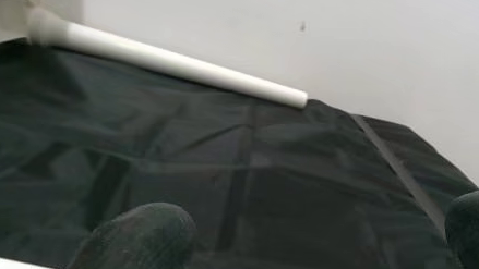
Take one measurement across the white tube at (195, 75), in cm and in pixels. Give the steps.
Real span ≈ 35.4 cm
Endpoints: (28, 22), (296, 107)
Span in the image = √((296 − 28)² + (107 − 22)²) = 281 px
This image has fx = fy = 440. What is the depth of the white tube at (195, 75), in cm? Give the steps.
Distance = focal length × real span ÷ span in the image = 440 × 35.4 ÷ 281 = 55.4 cm
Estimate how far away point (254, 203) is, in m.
0.317
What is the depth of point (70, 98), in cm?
39.9
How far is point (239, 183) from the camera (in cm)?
33.8
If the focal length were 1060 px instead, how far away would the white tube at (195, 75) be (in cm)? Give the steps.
Distance = focal length × real span ÷ span in the image = 1060 × 35.4 ÷ 281 = 133.5 cm
